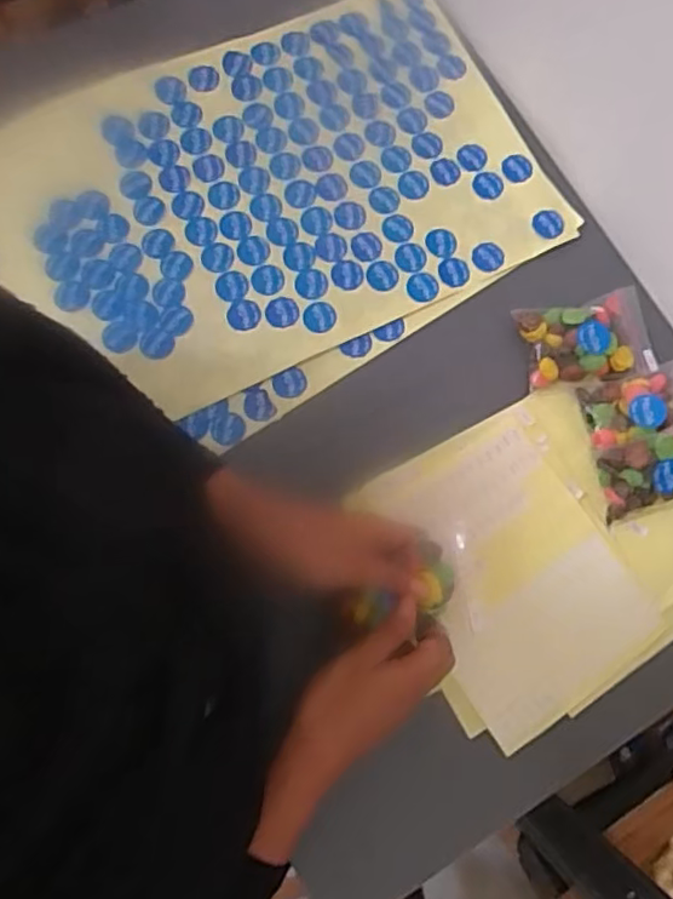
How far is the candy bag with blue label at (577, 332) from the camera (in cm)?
60.4
